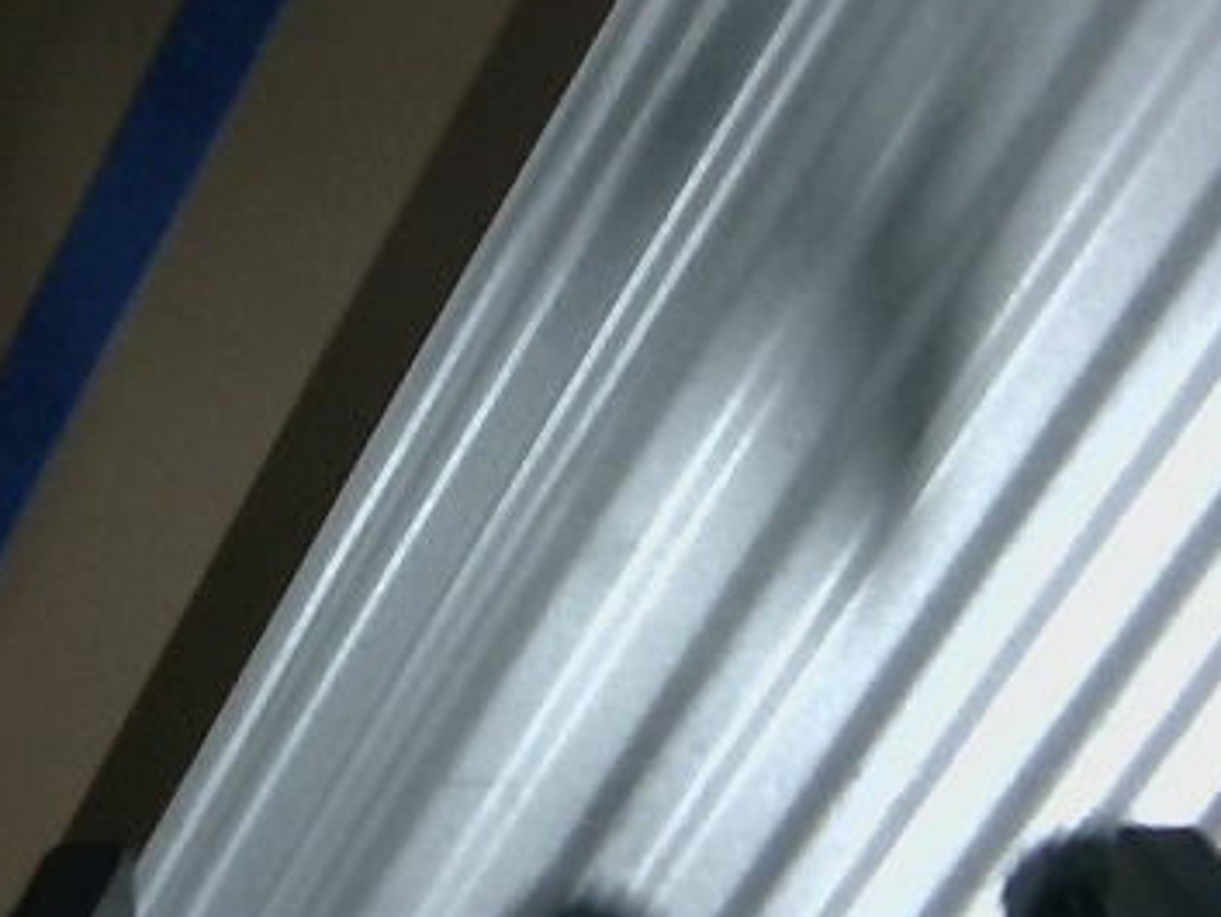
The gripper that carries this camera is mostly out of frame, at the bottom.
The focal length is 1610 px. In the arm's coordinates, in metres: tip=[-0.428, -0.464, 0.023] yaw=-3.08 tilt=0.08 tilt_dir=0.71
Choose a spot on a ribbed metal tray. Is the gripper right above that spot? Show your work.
Ribbed metal tray: at (997, 396)
Where the gripper would land: (611, 745)
Gap right in the image ≈ 0.044 m
Gap up in the image ≈ 0.041 m
Image right, in the arm's axes = (cos(yaw), sin(yaw)) = (cos(-3.08), sin(-3.08)) = (-0.998, -0.062)
Image up, in the arm's axes = (-sin(yaw), cos(yaw)) = (0.062, -0.998)
Move = gap right × image right + gap up × image up = 0.044 × (-0.998, -0.062) + 0.041 × (0.062, -0.998) = (-0.041, -0.044) m
Target = tip + move = (-0.428, -0.464) + (-0.041, -0.044) = (-0.469, -0.508) m
Length of the move = √((-0.041)² + (-0.044)²) = 0.060 m
Lined up (within 0.02 m)? 0.060 ≥ 0.02, so no
